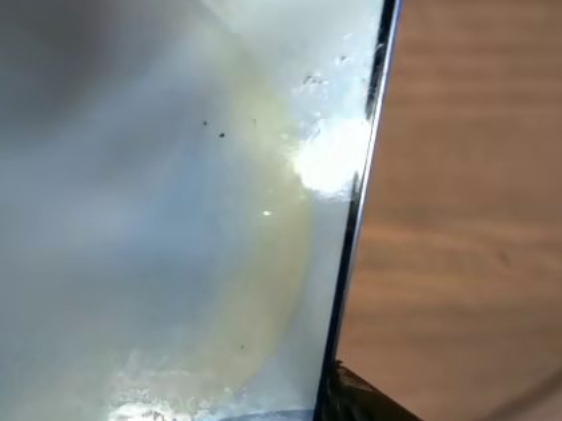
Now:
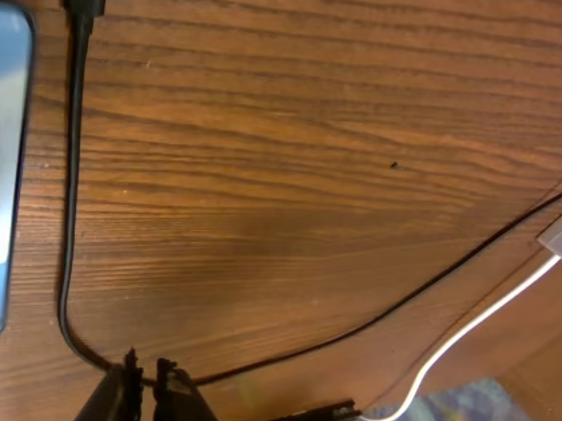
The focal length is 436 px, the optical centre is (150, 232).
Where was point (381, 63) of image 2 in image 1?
[478, 168]
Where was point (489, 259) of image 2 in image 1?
out of view
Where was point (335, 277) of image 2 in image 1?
[445, 369]
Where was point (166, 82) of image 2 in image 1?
hidden
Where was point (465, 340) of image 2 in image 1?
out of view
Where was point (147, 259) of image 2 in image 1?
hidden
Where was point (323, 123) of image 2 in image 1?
[422, 224]
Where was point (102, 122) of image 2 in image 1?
hidden
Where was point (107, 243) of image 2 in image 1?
hidden
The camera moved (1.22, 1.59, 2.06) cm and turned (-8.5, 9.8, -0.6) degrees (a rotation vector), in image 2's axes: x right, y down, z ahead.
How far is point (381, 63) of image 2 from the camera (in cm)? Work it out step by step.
Match in image 1: (478, 168)
Lens distortion: small
Without the rotation = (478, 168) rotated by (8.5, -9.8, 0.6) degrees = (382, 113)
Shift in y = 113 - 63 = 50 px
Pixels from centre = 113 - 232 = -119 px
Depth = (focal length × move down - pixels from centre × move ahead) / shift = (436 × 1.59 - (-119) × 2.06) / 50 = (693.24 - (-245.14)) / 50 = 938.38 / 50 = 18.8 cm
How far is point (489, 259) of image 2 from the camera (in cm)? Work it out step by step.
Match in image 1: out of view, so can't triangulate
Estimated depth ≈ 37.2 cm
